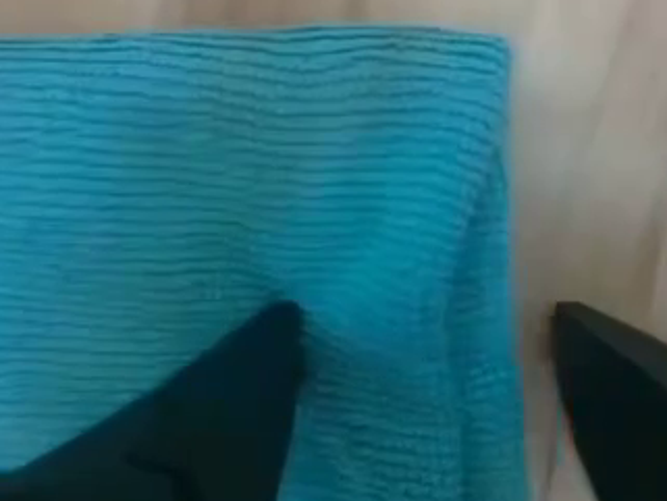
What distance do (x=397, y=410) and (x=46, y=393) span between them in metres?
0.051

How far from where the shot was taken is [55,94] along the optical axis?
0.089 m

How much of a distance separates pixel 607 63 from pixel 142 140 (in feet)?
0.202

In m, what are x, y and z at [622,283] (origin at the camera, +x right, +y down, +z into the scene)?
(0.037, 0.004, 0.086)

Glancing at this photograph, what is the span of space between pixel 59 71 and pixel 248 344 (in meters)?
0.043

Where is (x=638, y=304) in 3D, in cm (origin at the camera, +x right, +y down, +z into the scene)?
(3.9, 0.7, 8.6)

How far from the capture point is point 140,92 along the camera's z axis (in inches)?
3.51

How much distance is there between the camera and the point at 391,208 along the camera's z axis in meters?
0.089

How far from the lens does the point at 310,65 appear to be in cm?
8.7

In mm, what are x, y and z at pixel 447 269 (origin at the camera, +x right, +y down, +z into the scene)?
(15, 2, 89)

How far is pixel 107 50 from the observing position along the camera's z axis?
0.286ft

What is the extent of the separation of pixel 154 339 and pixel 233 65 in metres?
0.041

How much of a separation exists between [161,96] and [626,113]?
0.060 meters

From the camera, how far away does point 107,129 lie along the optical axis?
0.298 feet

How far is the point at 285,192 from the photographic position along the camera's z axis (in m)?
0.092

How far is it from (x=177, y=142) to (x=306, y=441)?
0.046 meters

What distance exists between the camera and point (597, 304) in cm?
8.7

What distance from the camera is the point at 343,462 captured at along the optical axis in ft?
0.323
